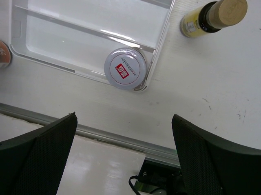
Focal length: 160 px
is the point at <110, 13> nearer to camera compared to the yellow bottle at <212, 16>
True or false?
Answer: false
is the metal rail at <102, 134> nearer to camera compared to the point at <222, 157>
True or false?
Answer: false
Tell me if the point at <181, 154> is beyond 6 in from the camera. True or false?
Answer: false
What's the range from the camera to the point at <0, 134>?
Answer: 41.9 cm
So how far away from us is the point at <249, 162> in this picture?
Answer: 5.3 cm
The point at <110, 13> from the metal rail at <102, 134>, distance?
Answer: 27.1 cm
